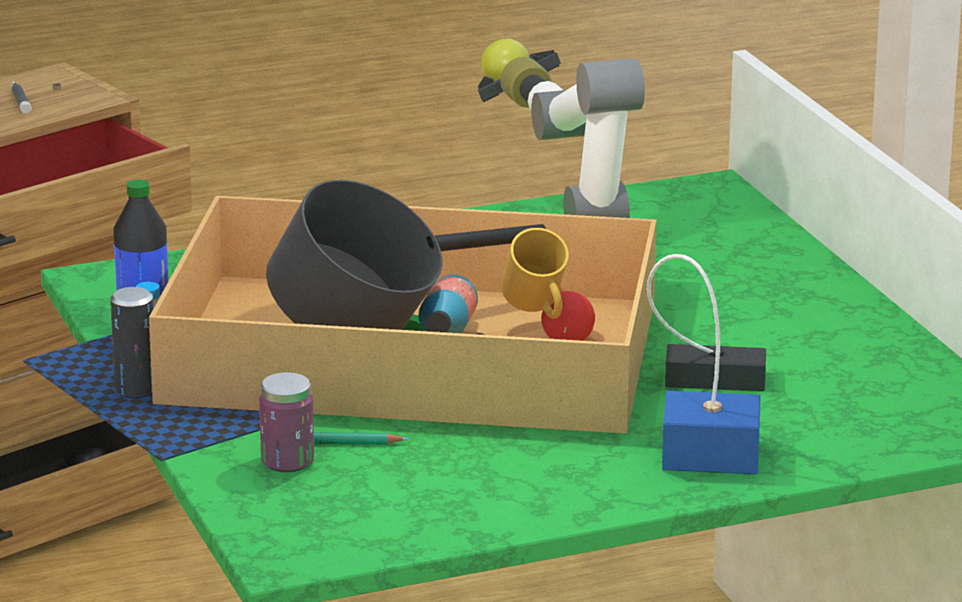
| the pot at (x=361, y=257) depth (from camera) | 13.8ft. |
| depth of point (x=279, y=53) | 23.9ft. |
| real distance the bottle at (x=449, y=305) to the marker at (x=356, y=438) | 0.9ft. |
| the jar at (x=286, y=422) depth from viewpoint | 12.5ft. |
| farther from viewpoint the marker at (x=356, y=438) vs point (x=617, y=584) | Point (x=617, y=584). |
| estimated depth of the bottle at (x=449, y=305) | 13.4ft. |
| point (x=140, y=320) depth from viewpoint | 13.1ft. |
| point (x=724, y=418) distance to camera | 12.6ft. |
